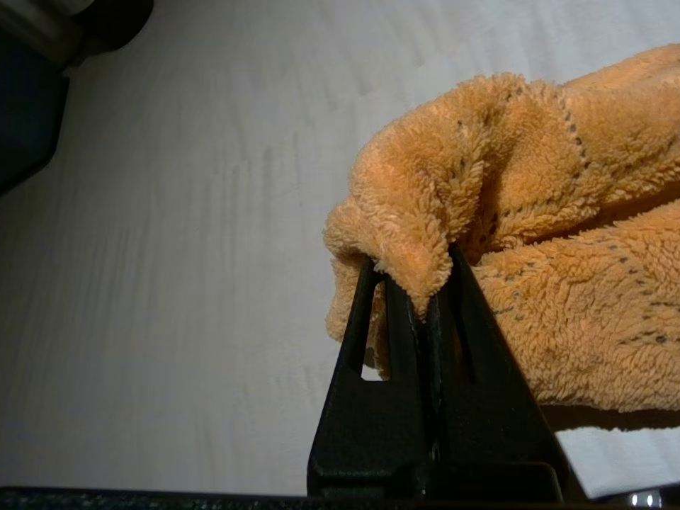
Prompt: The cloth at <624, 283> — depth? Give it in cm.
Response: 11.0 cm

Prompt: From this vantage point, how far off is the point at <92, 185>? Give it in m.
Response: 0.375 m

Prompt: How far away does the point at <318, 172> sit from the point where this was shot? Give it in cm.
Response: 25.4 cm

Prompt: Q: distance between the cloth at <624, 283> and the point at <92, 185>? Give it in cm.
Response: 38.0 cm

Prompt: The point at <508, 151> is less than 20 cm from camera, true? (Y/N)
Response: Y

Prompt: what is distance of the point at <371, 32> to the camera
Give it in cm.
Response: 27.6 cm

